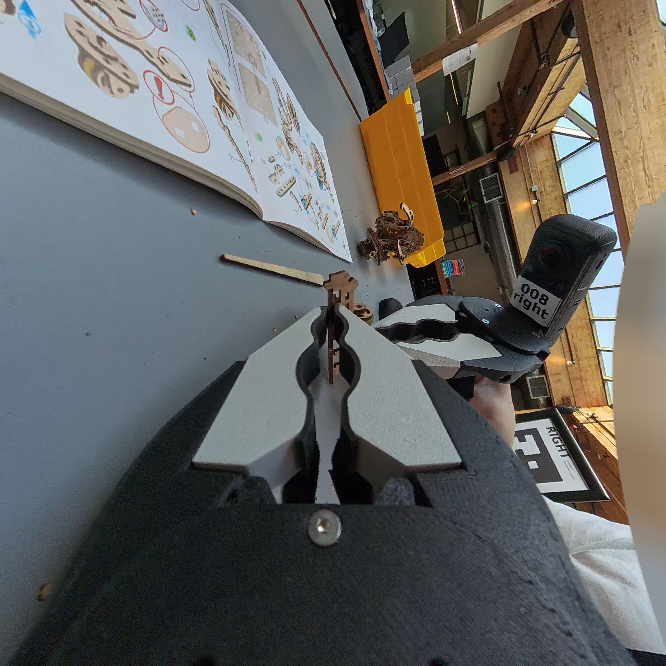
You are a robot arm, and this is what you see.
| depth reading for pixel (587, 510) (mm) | 4060 |
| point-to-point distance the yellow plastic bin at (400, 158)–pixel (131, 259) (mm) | 567 |
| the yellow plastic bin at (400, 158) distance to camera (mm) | 527 |
